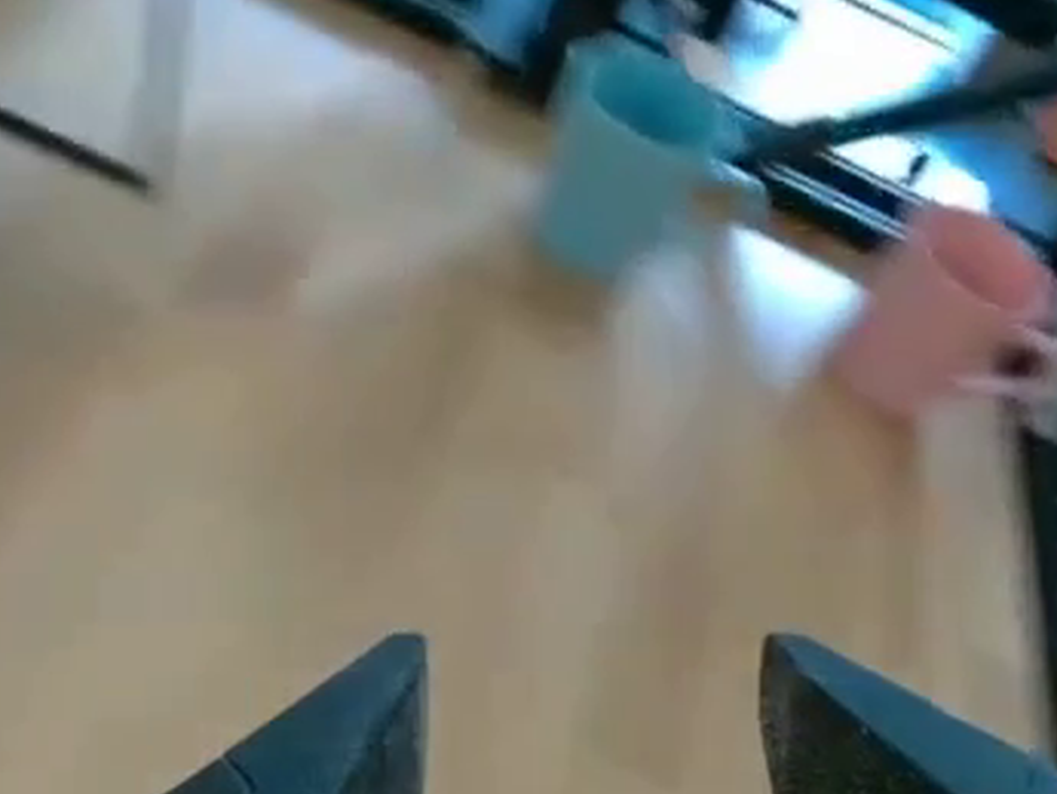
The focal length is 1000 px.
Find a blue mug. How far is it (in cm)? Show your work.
Pixel: (620, 164)
Endpoints: (577, 49), (666, 241)
Size in pixels = √((666 − 577)² + (241 − 49)²) = 212 px
Physical size ≈ 11.1 cm
Distance from the camera = focal length × physical size ÷ size in pixels = 1000 × 11.1 ÷ 212 = 52.4 cm
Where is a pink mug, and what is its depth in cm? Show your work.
Pixel: (945, 301)
Endpoints: (904, 422), (1007, 227)
Size in pixels = √((1007 − 904)² + (422 − 227)²) = 221 px
Physical size ≈ 12.3 cm
Distance from the camera = focal length × physical size ÷ size in pixels = 1000 × 12.3 ÷ 221 = 55.7 cm
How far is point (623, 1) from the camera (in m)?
0.612
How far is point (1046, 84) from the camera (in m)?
0.582
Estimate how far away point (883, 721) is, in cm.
8.2
